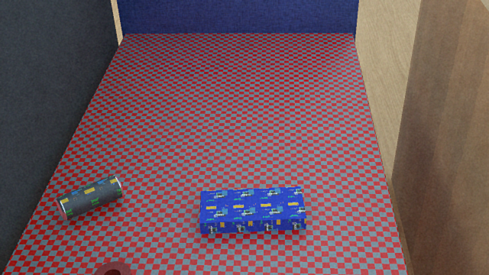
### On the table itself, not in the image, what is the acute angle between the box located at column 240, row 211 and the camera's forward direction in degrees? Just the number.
89

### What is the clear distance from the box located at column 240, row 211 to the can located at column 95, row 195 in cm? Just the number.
17.0

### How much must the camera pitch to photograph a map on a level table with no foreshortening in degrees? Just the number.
54

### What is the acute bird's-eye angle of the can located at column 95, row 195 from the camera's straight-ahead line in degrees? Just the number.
57

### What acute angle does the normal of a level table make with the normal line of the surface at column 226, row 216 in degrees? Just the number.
0

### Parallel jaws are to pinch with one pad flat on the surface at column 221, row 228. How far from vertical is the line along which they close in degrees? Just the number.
90

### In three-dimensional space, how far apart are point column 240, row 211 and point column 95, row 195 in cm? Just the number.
30.9

